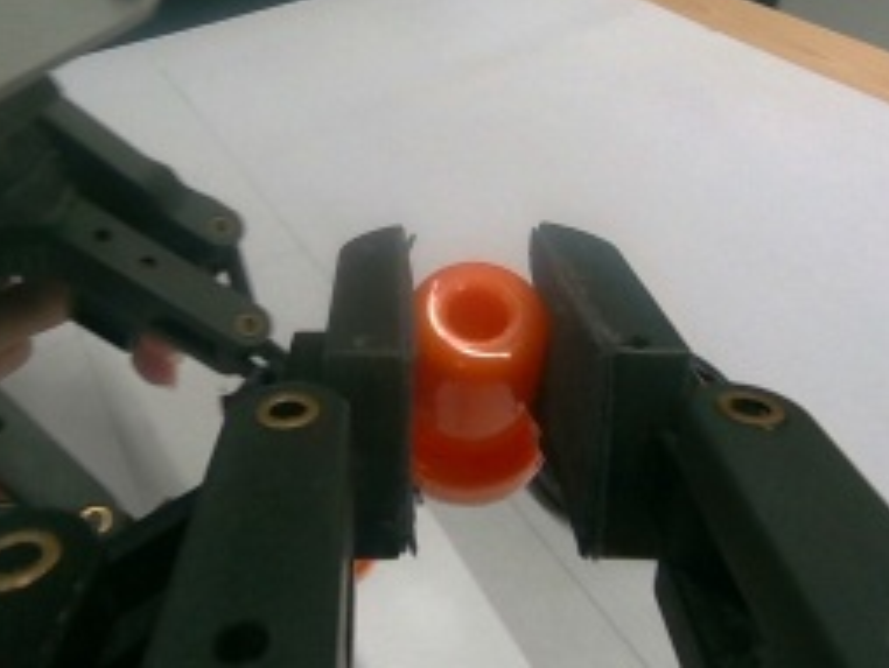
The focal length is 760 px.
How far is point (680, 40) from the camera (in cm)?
45.0
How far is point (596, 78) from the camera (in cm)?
41.8
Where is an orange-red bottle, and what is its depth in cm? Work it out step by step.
Position in the image: (481, 309)
Edge pixels: (476, 502), (484, 264)
Span in pixels = sqrt((484 - 476)**2 + (502 - 264)**2) = 238 px
Physical span ~ 3.0 cm
Depth = focal length * physical span / span in pixels = 760 * 3.0 / 238 = 9.6 cm
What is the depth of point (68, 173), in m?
0.151
